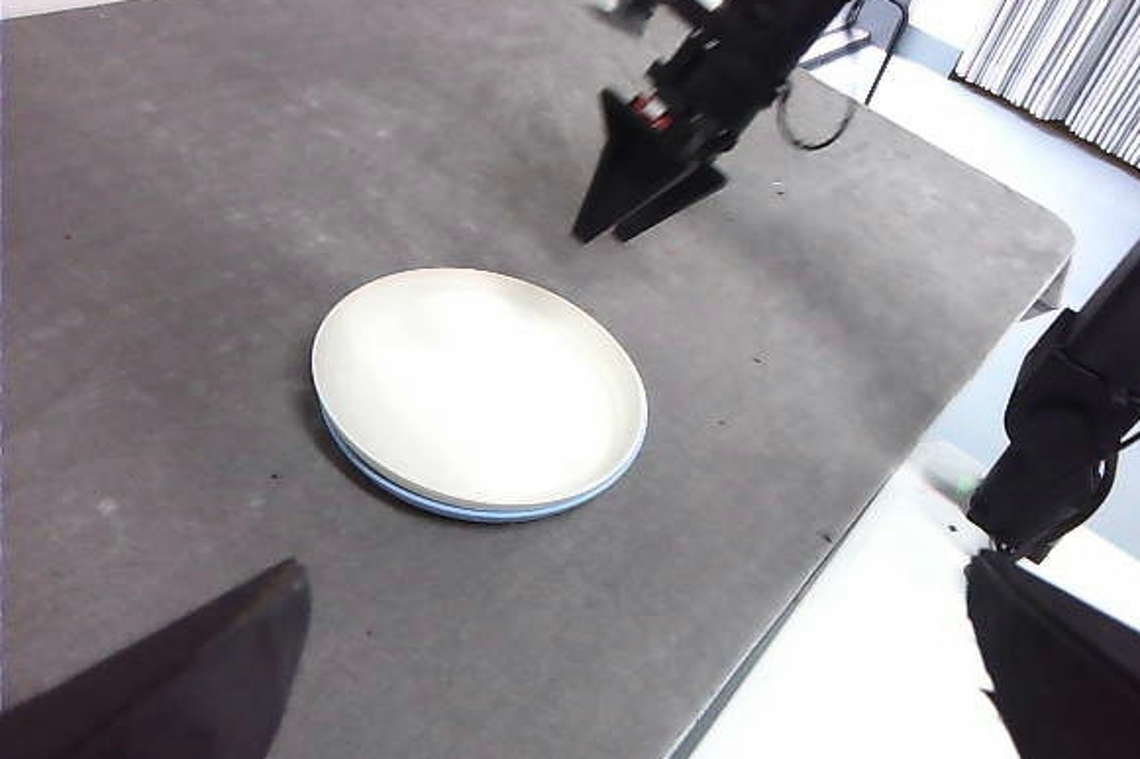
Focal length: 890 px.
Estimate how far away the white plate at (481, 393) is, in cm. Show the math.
Physical size ≈ 20.1 cm
Edge pixels: (312, 364), (646, 416)
Apparent size = √((646 - 312)² + (416 - 364)²) = 338 px
Depth = focal length · physical size / apparent size = 890 · 20.1 / 338 = 52.9 cm
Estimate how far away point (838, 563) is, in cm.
55.4
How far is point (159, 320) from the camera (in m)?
0.551
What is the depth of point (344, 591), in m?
0.454
